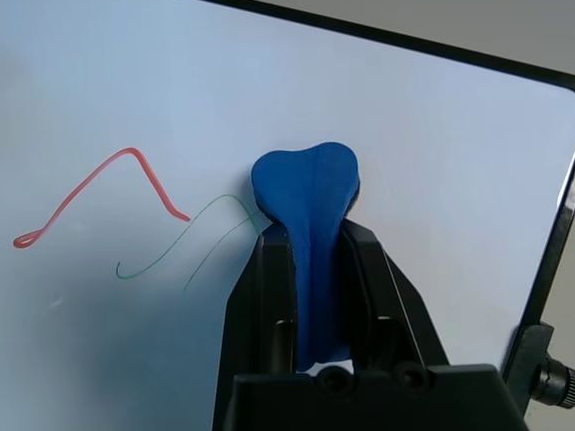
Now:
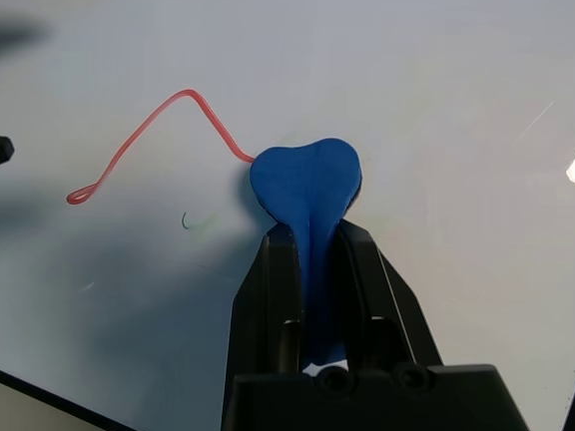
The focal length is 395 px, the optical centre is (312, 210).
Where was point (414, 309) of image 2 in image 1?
on the gripper
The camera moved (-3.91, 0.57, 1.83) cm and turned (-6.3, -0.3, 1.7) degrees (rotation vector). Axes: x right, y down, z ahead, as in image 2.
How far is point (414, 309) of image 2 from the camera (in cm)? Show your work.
In image 1: it moves with the camera, so can't triangulate
Estimated depth ≈ 9.3 cm
